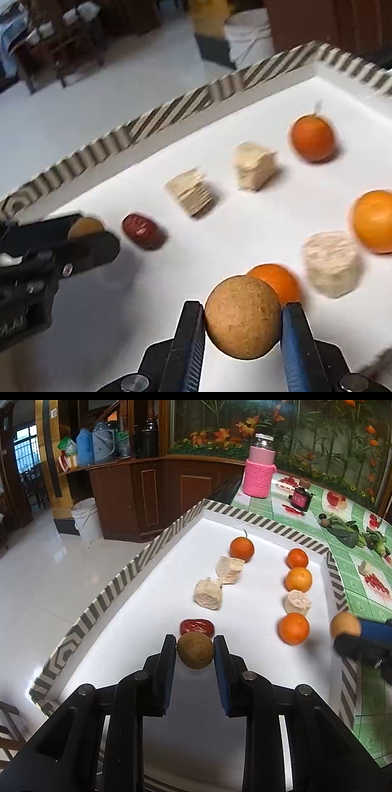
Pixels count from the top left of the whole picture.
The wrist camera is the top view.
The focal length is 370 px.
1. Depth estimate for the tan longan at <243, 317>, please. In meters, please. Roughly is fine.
0.11 m
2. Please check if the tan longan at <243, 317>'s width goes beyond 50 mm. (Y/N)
N
